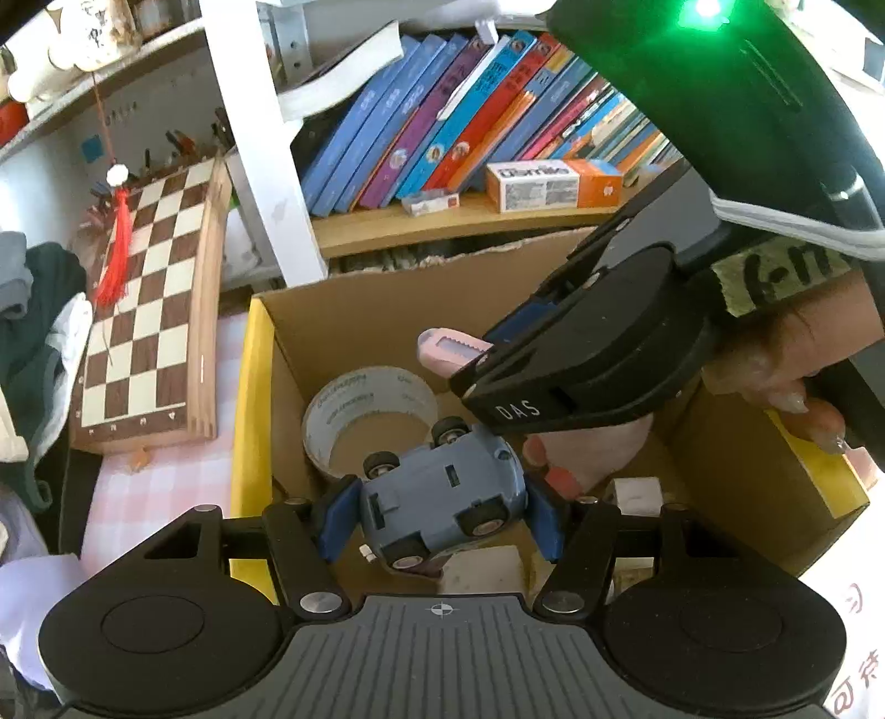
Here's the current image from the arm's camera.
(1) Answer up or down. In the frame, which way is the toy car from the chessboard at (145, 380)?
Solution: down
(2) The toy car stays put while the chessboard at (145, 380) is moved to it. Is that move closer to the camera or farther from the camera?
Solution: closer
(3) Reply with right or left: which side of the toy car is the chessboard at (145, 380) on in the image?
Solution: left
